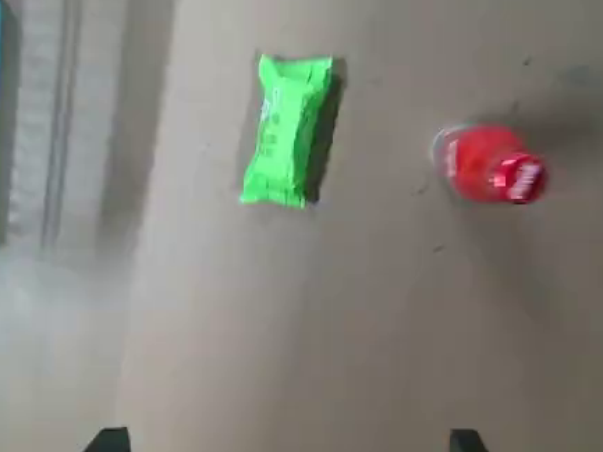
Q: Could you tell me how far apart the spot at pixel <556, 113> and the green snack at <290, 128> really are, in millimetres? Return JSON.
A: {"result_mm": 221}
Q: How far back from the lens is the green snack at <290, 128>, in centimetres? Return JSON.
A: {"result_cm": 43.2}
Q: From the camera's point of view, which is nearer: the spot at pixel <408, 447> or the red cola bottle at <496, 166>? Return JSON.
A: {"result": "red cola bottle at <496, 166>"}
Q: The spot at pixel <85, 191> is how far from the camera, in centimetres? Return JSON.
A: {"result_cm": 49.9}
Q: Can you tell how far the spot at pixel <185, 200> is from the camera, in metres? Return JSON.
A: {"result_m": 0.491}
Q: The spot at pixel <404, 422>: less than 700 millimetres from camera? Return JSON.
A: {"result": true}
